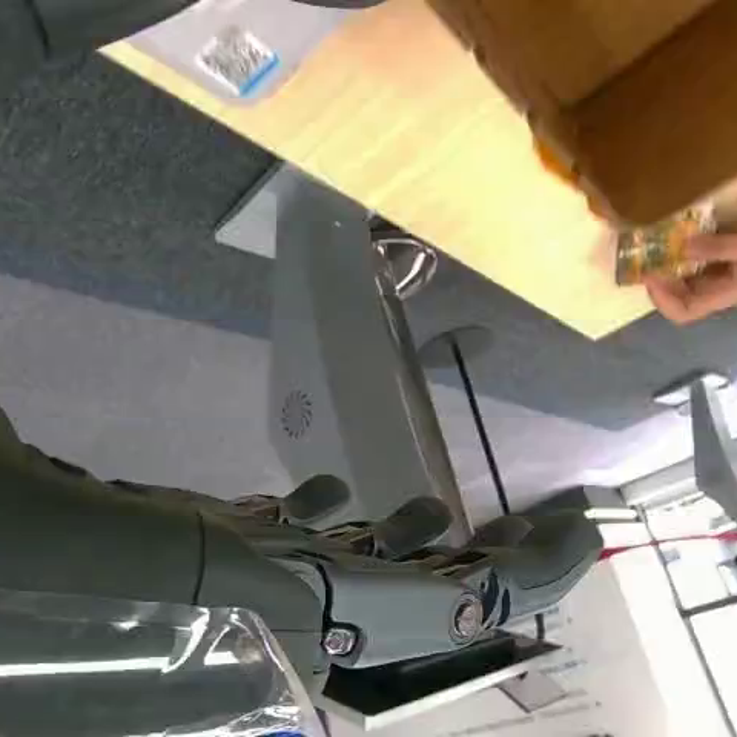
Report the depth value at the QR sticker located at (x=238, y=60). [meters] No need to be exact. 0.25 meters.
